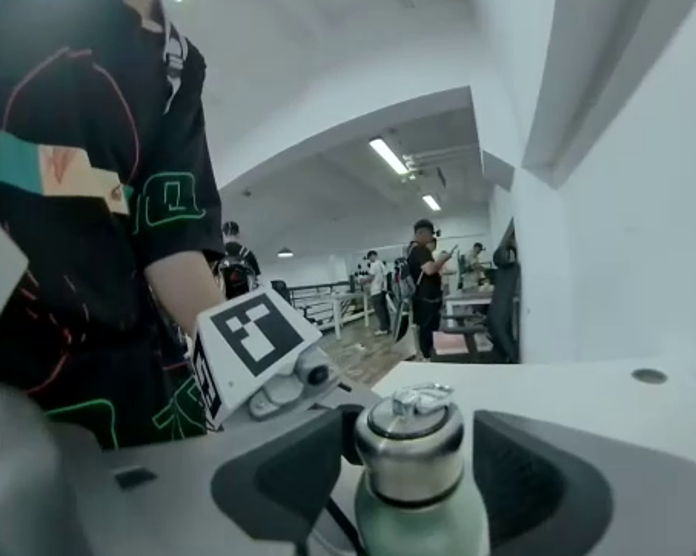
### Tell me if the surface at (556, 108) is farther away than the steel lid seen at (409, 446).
Yes

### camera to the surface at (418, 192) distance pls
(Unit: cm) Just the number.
415

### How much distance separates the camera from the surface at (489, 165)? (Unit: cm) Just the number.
111

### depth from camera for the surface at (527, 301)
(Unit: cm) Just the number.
90

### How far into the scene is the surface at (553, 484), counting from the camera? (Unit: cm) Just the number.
3

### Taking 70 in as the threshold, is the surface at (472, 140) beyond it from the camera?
Yes

